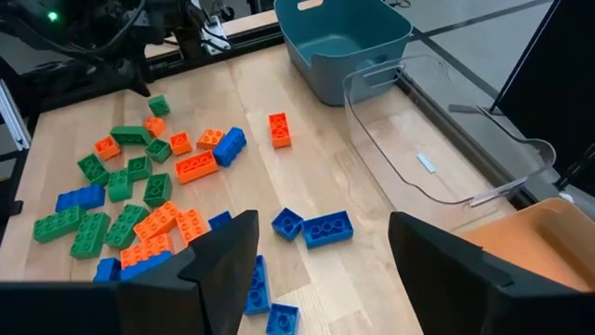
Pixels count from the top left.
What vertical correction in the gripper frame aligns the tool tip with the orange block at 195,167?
down 4.4 inches
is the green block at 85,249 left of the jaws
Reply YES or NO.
YES
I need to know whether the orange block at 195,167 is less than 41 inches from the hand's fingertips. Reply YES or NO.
YES
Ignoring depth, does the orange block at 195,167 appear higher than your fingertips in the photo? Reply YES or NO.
YES
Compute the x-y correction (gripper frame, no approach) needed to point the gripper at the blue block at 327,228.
right 1.1 inches, then down 6.4 inches
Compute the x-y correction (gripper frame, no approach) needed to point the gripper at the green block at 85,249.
left 12.0 inches, then down 7.6 inches
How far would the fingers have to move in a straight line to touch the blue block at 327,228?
approx. 12.2 inches
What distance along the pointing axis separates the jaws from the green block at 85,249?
approx. 9.9 inches
